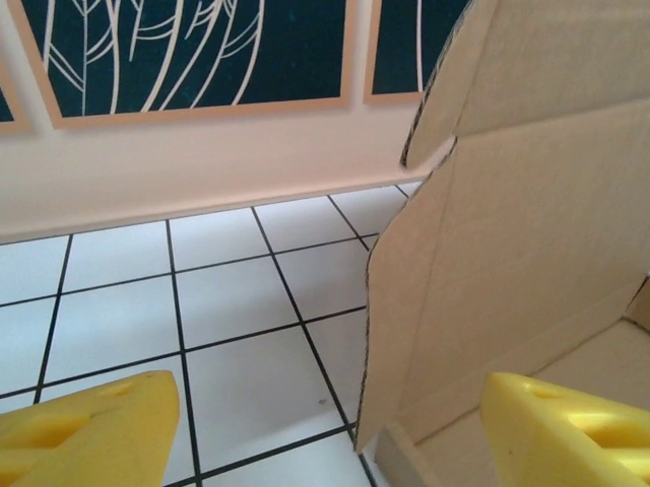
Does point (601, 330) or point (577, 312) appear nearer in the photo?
point (577, 312)

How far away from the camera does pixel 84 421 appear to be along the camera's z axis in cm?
6.9

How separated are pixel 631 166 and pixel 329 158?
0.38m

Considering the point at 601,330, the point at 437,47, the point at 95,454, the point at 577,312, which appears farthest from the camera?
the point at 437,47

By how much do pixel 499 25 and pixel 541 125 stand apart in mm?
54

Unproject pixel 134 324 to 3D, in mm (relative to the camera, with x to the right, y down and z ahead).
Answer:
(-160, 66, 338)

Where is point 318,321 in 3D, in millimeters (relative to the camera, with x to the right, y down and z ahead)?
(-4, 66, 350)

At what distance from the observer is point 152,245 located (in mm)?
425

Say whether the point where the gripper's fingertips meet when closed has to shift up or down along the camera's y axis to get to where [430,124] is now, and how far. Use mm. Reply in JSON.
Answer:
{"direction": "up", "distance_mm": 68}

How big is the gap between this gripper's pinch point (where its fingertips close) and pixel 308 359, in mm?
230

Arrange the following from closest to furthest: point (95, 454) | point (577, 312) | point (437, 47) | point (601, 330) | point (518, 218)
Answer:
point (95, 454) → point (518, 218) → point (577, 312) → point (601, 330) → point (437, 47)

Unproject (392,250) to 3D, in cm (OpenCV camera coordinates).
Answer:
(2.4, 0.1, 13.7)

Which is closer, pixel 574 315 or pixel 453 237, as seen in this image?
pixel 453 237

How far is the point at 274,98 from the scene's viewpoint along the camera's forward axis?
471 mm

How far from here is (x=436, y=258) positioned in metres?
0.16

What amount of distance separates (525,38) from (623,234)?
0.19 meters

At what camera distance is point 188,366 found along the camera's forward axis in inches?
12.06

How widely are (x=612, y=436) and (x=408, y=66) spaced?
1.677 ft

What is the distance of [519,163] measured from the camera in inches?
6.10

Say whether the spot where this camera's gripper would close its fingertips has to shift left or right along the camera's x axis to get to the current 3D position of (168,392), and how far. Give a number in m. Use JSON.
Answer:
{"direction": "left", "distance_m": 0.036}

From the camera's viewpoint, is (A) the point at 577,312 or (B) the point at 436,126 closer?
(B) the point at 436,126

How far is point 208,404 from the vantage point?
0.926 ft

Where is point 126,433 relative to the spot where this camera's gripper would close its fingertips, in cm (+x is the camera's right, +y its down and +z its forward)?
(-3.7, 0.0, -2.2)

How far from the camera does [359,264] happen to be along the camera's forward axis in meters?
0.41

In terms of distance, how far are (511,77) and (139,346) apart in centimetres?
31.3

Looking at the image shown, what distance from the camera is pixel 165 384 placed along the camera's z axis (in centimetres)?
8.8

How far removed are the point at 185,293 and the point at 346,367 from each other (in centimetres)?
16.4
